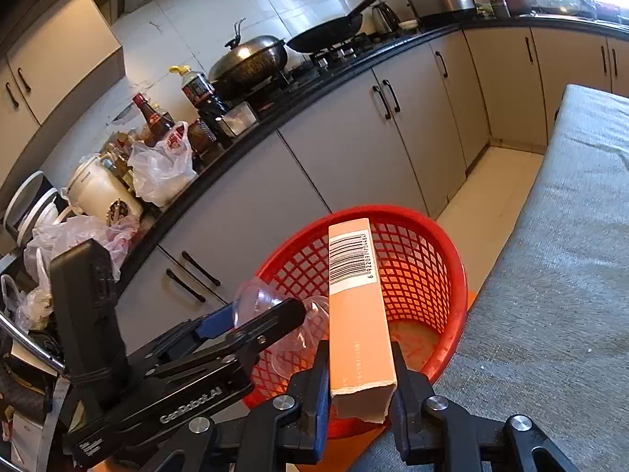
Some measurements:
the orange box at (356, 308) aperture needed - 1 inch
